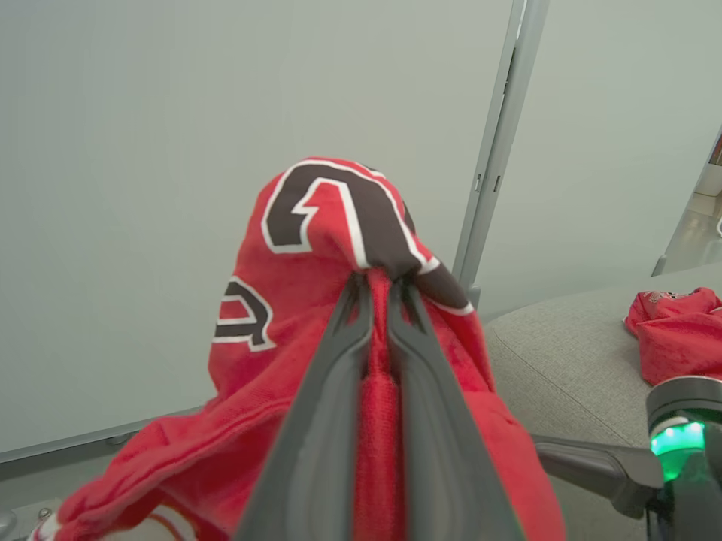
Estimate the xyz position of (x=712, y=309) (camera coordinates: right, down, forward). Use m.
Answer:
(0.460, 0.052, 0.455)

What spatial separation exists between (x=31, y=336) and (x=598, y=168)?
1177mm

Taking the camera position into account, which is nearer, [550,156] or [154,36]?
[154,36]

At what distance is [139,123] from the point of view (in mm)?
438

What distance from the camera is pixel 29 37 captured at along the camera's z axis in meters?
0.355

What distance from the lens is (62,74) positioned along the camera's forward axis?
15.08 inches

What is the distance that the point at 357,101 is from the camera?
55.2cm

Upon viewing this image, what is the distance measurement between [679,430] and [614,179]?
1.019 meters

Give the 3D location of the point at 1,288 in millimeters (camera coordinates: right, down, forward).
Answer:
(-444, 22, 445)

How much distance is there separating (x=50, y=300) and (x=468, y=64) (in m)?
0.728

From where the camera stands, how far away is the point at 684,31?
2.703 feet

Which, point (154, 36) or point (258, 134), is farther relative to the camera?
point (258, 134)

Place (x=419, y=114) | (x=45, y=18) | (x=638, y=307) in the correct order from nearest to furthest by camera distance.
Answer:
1. (x=45, y=18)
2. (x=638, y=307)
3. (x=419, y=114)

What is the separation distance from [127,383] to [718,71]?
5.356ft

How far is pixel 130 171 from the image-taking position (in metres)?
0.457

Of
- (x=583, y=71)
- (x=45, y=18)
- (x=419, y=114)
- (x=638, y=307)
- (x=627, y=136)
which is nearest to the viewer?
(x=45, y=18)

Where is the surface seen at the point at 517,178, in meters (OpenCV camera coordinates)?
(0.344, -0.203, 0.788)

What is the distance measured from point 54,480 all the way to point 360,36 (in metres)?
0.836

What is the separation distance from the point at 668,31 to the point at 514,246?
625mm

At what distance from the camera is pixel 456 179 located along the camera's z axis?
715 millimetres

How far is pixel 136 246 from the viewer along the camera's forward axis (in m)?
0.500

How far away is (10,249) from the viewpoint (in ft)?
1.420

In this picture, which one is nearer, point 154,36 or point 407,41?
point 154,36
